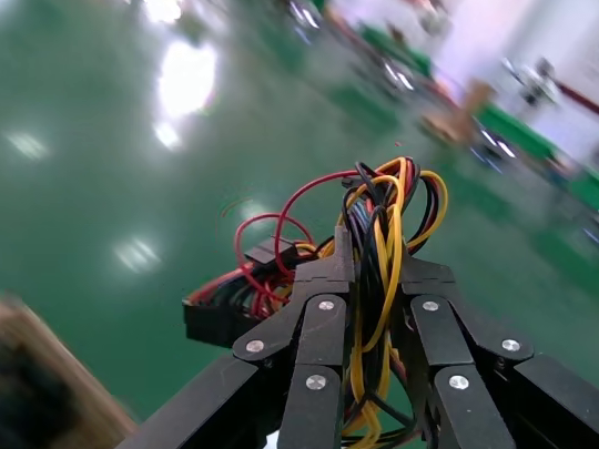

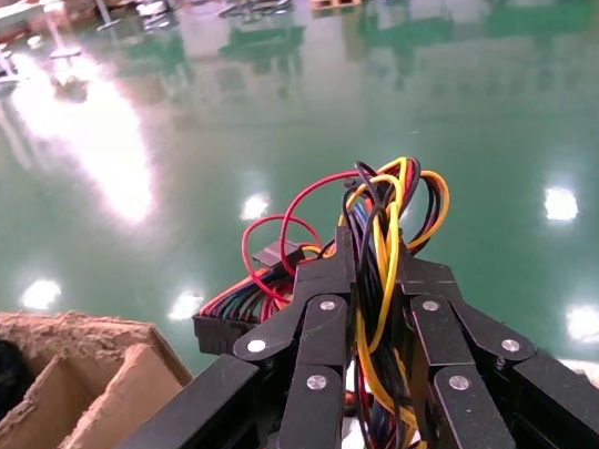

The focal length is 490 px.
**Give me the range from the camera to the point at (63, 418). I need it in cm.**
Looks like 36.7 cm.

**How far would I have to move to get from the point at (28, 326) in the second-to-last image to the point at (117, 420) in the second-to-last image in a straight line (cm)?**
About 12.9 cm.

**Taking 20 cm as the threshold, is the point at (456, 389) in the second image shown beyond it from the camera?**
no

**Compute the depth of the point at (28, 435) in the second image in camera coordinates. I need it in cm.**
34.3 cm from the camera.

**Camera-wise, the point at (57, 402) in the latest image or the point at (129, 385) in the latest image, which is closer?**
The point at (129, 385) in the latest image sits closer.

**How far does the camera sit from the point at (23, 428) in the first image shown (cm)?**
Roughly 44.6 cm.

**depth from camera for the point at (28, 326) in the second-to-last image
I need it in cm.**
Estimated at 49.5 cm.

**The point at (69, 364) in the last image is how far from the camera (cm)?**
I'd estimate 37.6 cm.

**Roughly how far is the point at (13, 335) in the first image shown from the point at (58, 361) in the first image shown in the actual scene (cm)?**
Roughly 4.8 cm in a straight line.

